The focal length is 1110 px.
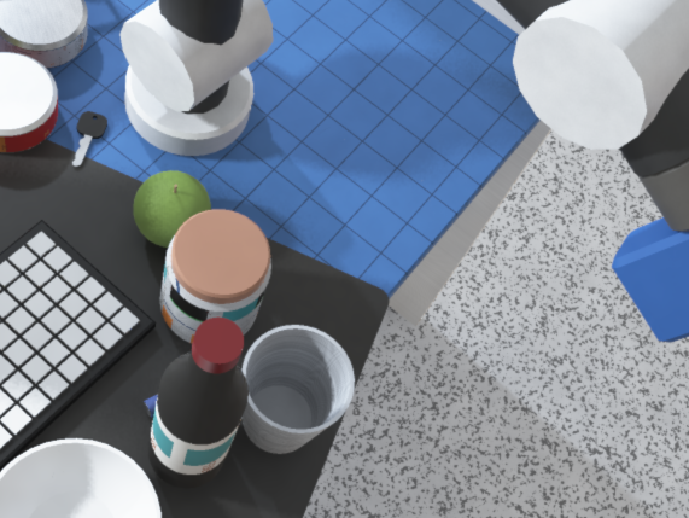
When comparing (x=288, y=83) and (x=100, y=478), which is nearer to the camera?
(x=100, y=478)

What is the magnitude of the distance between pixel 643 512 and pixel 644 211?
51.1 cm

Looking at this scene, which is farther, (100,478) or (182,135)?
(182,135)

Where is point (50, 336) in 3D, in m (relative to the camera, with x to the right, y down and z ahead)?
(-0.230, 0.060, 0.868)

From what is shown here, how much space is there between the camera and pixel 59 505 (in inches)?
32.53

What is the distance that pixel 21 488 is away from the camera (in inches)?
31.96

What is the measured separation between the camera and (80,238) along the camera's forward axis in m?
0.928

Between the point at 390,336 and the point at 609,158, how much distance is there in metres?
0.531

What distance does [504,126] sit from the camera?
107.3 cm

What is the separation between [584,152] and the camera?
6.204 ft

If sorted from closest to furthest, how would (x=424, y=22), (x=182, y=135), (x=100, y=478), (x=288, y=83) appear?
(x=100, y=478)
(x=182, y=135)
(x=288, y=83)
(x=424, y=22)

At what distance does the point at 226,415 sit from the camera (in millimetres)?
729

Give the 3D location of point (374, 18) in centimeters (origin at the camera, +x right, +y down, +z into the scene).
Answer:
(3.0, -23.7, 109.8)

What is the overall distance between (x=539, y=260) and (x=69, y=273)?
103.2 cm

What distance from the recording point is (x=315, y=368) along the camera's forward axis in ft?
2.843

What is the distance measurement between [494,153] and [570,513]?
738 millimetres

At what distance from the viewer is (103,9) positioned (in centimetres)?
103.6

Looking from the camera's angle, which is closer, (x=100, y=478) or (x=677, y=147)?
(x=677, y=147)

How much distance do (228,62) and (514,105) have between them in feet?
1.050

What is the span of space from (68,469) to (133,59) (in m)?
0.336

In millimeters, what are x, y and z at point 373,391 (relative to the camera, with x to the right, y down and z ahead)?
(42, 193, 1619)

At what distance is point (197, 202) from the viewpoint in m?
0.905

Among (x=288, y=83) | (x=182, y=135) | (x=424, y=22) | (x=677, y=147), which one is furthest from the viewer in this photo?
(x=424, y=22)
